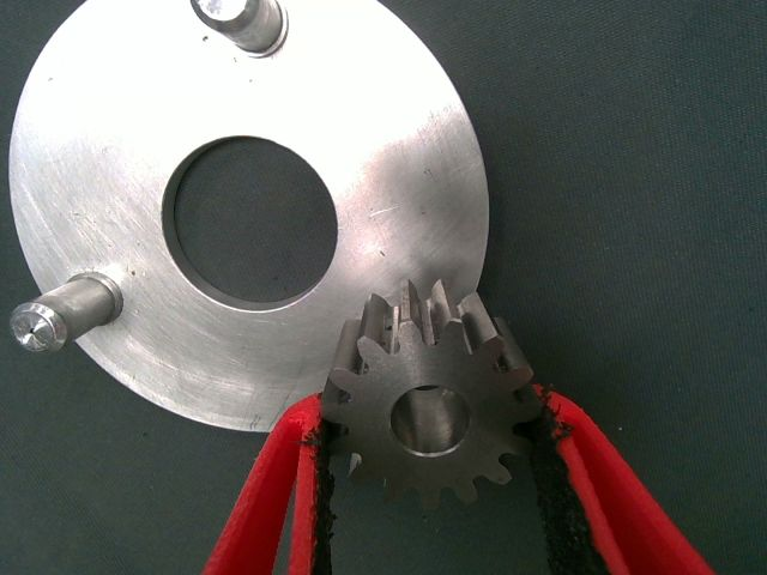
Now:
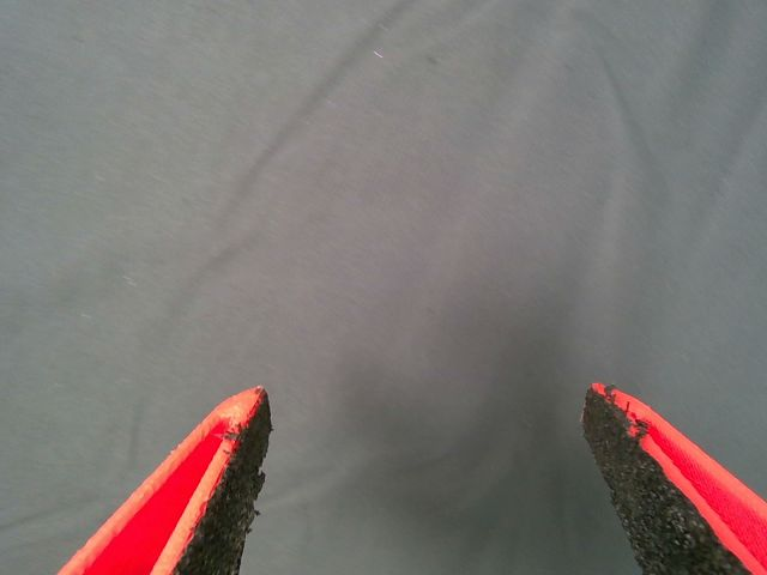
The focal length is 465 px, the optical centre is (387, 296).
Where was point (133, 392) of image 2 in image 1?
out of view
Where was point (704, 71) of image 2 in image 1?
out of view
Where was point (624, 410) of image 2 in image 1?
on the gripper
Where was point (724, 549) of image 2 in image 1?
on the gripper
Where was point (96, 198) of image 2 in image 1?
out of view
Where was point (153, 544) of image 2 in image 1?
on the gripper
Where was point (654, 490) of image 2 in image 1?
on the gripper
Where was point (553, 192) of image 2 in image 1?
out of view
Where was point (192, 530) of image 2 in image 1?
on the gripper
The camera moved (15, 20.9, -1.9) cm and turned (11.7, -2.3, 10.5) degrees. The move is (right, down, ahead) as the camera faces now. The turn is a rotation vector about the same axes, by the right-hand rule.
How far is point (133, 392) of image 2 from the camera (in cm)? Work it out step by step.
Match in image 1: out of view, so can't triangulate
Depth ≈ 18.0 cm
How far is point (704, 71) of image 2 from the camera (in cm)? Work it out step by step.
Match in image 1: out of view, so can't triangulate
Depth ≈ 16.7 cm
